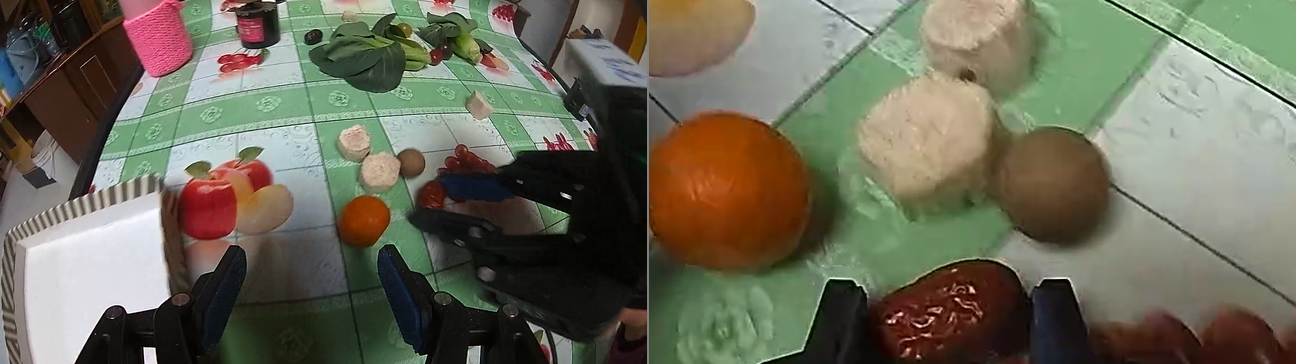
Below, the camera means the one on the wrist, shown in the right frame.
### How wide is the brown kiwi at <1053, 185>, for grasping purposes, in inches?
Approx. 0.9 inches.

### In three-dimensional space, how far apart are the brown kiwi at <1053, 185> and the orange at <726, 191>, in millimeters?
Approx. 57 millimeters.

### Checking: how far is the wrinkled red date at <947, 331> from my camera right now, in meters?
Approx. 0.114 meters.

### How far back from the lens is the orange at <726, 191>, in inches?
Approx. 4.7 inches.

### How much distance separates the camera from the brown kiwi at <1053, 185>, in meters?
Approx. 0.124 meters.

